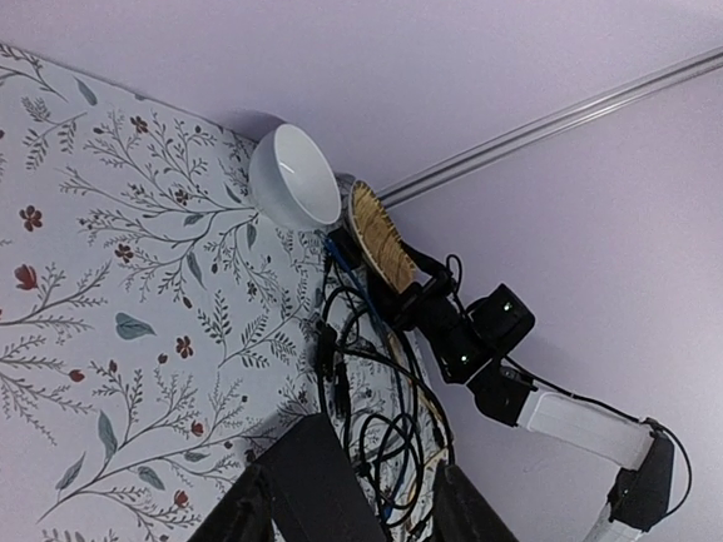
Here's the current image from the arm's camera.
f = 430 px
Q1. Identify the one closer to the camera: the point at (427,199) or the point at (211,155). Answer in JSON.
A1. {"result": "point at (211,155)"}

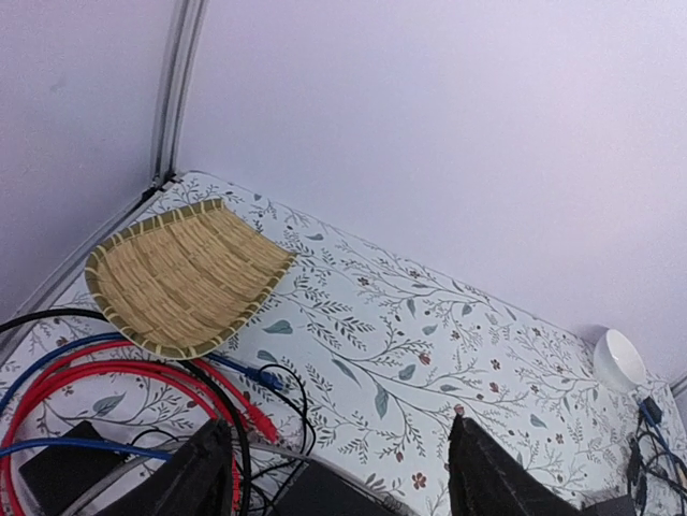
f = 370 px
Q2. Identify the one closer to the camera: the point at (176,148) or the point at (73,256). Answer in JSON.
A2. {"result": "point at (73,256)"}

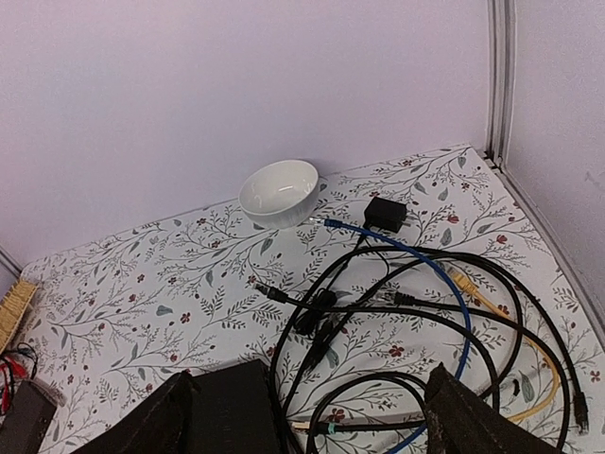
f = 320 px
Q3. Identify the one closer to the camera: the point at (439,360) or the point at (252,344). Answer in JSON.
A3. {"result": "point at (439,360)"}

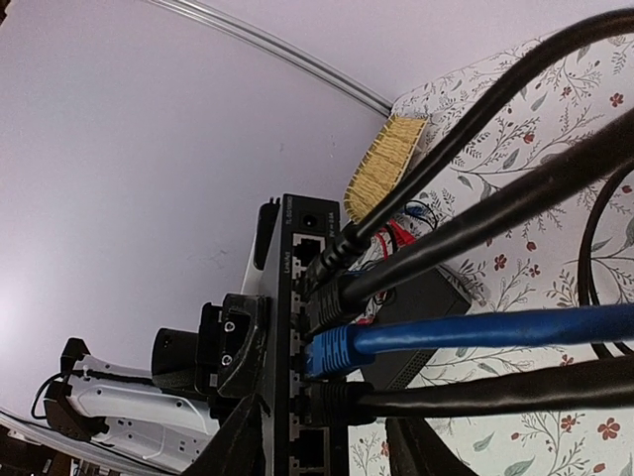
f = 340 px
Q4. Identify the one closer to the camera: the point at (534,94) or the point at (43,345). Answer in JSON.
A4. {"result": "point at (534,94)"}

